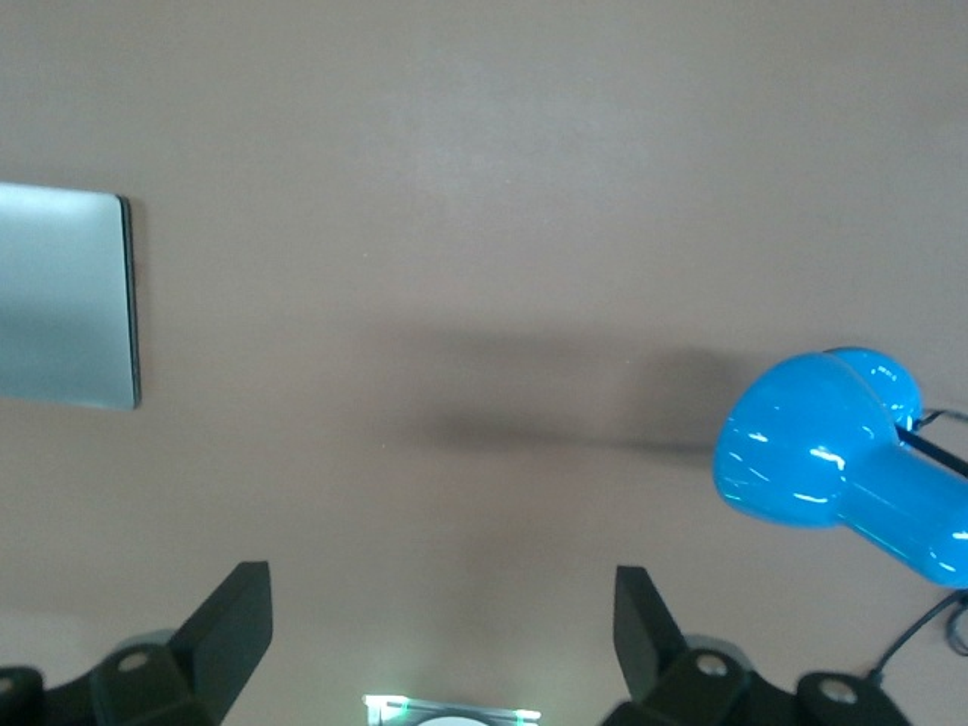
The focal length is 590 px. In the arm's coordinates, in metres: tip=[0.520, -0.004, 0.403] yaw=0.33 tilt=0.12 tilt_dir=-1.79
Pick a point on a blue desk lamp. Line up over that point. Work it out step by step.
Blue desk lamp: pixel (822, 446)
Where the gripper would land: (499, 335)
Gap right in the image: about 0.184 m
Gap up in the image: about -0.020 m
Image right, in the arm's axes = (cos(yaw), sin(yaw)) = (cos(0.33), sin(0.33)) = (0.946, 0.324)
Image up, in the arm's axes = (-sin(yaw), cos(yaw)) = (-0.324, 0.946)
Move = gap right * image right + gap up * image up = 0.184 * (0.946, 0.324) + (-0.020) * (-0.324, 0.946) = (0.181, 0.041) m
Target = tip + move = (0.520, -0.004) + (0.181, 0.041) = (0.701, 0.037) m
Distance to move = sqrt(0.181^2 + 0.041^2) = 0.186 m
Lined up to begin with (within 0.02 m)? 0.186 >= 0.02, so no
